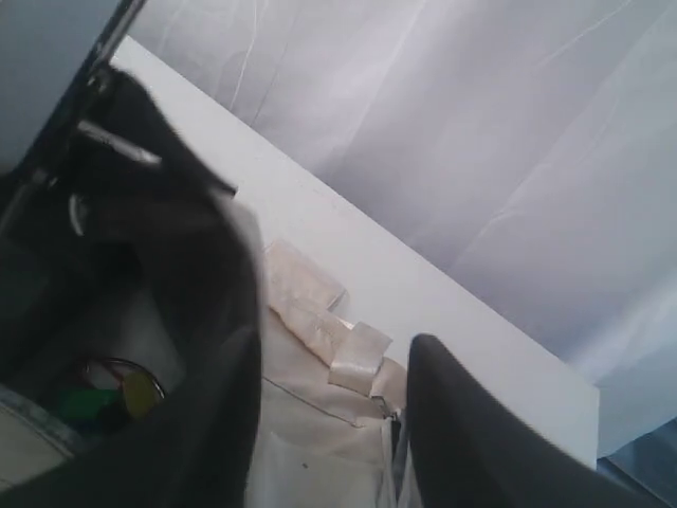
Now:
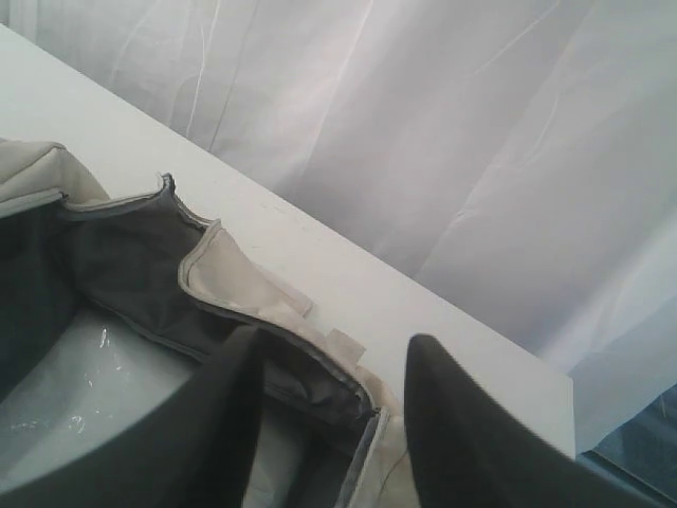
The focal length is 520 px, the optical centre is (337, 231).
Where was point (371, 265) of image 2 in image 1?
[405, 255]
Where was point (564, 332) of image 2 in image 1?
[595, 341]
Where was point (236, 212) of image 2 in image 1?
[274, 191]
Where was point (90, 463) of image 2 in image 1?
on the gripper
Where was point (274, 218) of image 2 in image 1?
[311, 200]
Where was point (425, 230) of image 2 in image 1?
[462, 225]
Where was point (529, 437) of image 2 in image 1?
on the gripper
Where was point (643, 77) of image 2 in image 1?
out of view
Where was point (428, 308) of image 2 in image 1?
[459, 304]
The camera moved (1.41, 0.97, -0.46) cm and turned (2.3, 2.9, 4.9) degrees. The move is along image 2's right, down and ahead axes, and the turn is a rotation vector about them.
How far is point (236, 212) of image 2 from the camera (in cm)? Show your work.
Same point in image 1: (274, 191)
Lens distortion: small
Corrected for the turn = (274, 191) rotated by (-2.3, -2.9, -4.9) degrees = (245, 218)
Parallax in x = 245 - 236 = 9 px, too small to triangulate
Depth ≈ 73.0 cm
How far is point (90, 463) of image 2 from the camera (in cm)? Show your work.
Same point in image 1: it moves with the camera, so can't triangulate
Depth ≈ 6.6 cm
